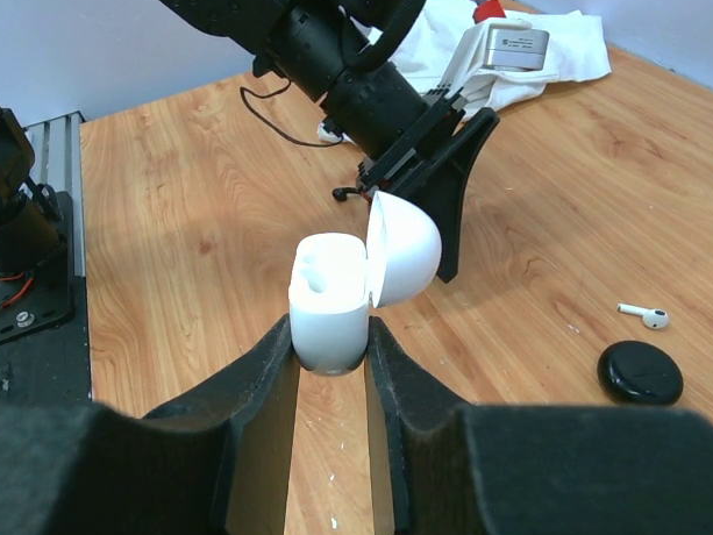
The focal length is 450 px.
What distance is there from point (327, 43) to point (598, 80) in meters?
0.433

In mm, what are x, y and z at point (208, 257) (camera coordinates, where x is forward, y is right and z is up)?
(430, -141, 9)

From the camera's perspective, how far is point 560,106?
53.3 cm

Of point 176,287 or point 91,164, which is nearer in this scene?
point 176,287

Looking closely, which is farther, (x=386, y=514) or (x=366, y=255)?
(x=366, y=255)

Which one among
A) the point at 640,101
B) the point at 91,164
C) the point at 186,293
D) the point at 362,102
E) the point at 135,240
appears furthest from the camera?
the point at 91,164

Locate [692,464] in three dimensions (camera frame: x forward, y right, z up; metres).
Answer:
(0.032, 0.024, -0.014)

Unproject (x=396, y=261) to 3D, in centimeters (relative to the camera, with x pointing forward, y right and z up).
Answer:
(10.7, 0.9, 0.1)

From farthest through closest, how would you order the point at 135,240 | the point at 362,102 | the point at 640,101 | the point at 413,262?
the point at 640,101
the point at 135,240
the point at 362,102
the point at 413,262

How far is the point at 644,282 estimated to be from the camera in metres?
0.359

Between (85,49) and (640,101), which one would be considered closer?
(640,101)

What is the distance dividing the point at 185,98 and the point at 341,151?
288 millimetres

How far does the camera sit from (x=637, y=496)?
0.100 ft

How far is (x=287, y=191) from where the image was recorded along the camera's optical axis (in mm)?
482

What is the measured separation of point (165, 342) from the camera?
37.0 centimetres

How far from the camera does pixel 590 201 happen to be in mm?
425

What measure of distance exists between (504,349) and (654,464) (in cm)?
31.8

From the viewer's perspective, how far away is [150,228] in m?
0.467

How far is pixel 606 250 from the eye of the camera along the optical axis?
1.260ft

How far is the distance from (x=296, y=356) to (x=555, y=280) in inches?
11.91

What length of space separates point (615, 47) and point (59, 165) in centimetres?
75.6

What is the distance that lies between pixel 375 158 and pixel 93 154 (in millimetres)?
438

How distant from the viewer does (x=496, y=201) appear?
437 millimetres
